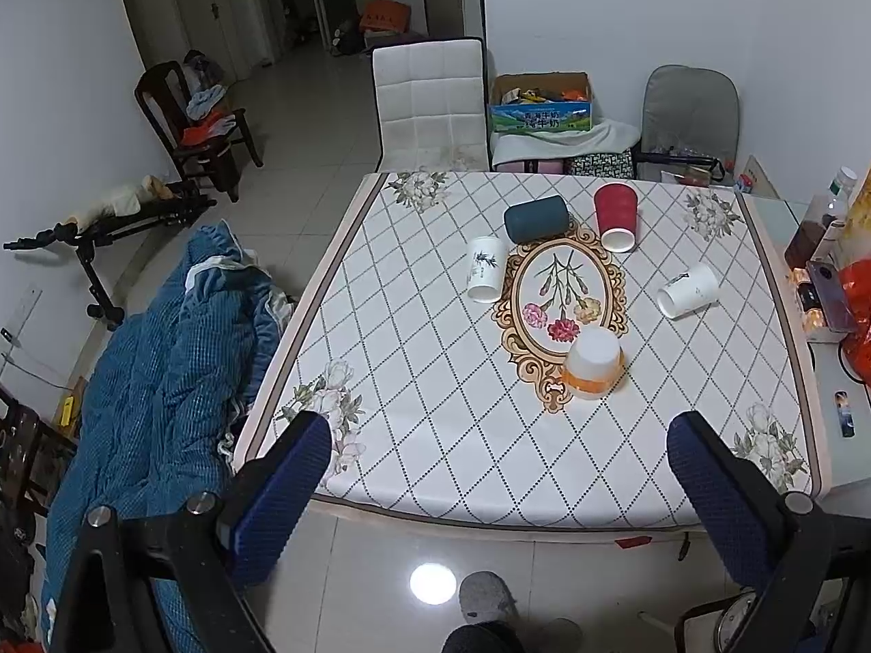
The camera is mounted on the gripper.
Which half of the photo could you skip when looking for the plain white cup at <688, 291>, right or left?
left
Which side of the dark teal cup at <536, 219>, left or right in the image, would need padding to protect it from a sideways knock against the plain white cup at <688, 291>?
right
